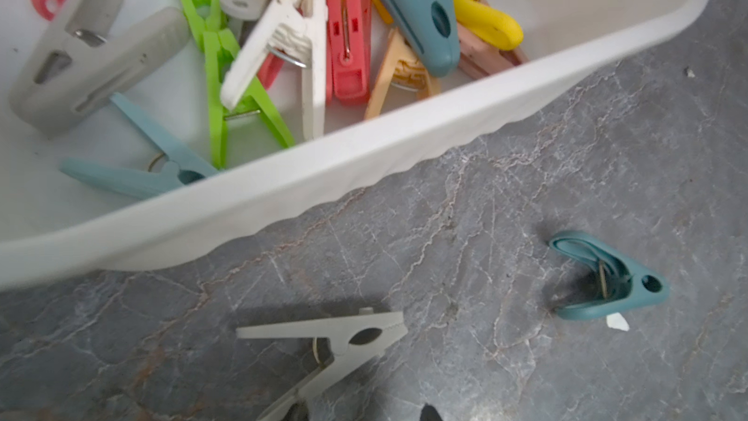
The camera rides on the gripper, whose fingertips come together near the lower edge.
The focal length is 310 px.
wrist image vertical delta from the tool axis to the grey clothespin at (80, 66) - 9 centimetres up
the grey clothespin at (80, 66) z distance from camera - 10 centimetres
